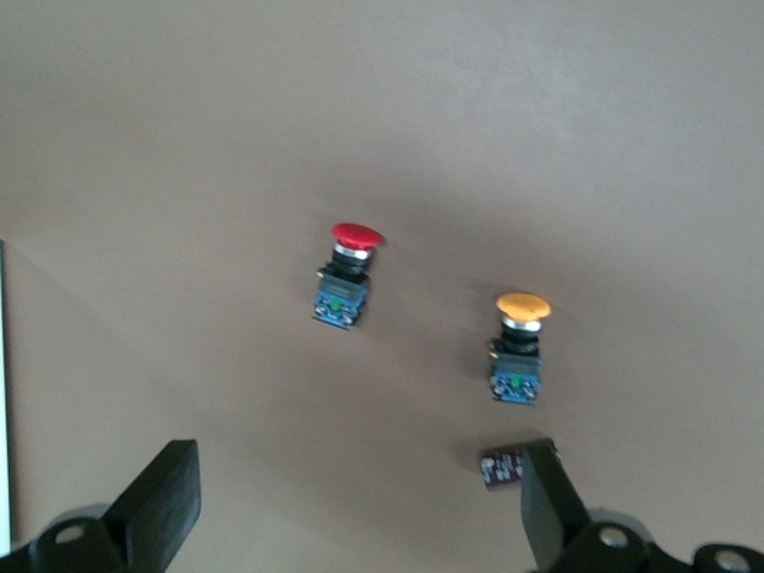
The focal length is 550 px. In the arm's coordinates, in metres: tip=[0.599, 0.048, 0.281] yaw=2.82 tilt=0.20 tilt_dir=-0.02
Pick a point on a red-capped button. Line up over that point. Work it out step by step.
Red-capped button: pixel (357, 237)
Going straight down, the gripper lands at: (452, 270)
Error right in the image ≈ -0.072 m
Error up in the image ≈ 0.029 m
Image right, in the arm's axes = (cos(yaw), sin(yaw)) = (cos(2.82), sin(2.82)) = (-0.949, 0.316)
Image up, in the arm's axes = (-sin(yaw), cos(yaw)) = (-0.316, -0.949)
Move = error right * image right + error up * image up = -0.072 * (-0.949, 0.316) + 0.029 * (-0.316, -0.949) = (0.059, -0.050) m
Target = tip + move = (0.599, 0.048) + (0.059, -0.050) = (0.658, -0.002) m
Length of the move = sqrt(0.059^2 + (-0.050)^2) = 0.077 m
Lined up to begin with (within 0.02 m)? 0.077 >= 0.02, so no
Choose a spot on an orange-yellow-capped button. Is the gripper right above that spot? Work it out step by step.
Orange-yellow-capped button: pixel (523, 308)
Going straight down, the gripper lands at: (452, 270)
Error right in the image ≈ 0.055 m
Error up in the image ≈ -0.022 m
Image right, in the arm's axes = (cos(yaw), sin(yaw)) = (cos(2.82), sin(2.82)) = (-0.949, 0.316)
Image up, in the arm's axes = (-sin(yaw), cos(yaw)) = (-0.316, -0.949)
Move = error right * image right + error up * image up = 0.055 * (-0.949, 0.316) + (-0.022) * (-0.316, -0.949) = (-0.045, 0.038) m
Target = tip + move = (0.599, 0.048) + (-0.045, 0.038) = (0.554, 0.086) m
Length of the move = sqrt((-0.045)^2 + 0.038^2) = 0.059 m
Lined up (within 0.02 m)? 0.059 >= 0.02, so no
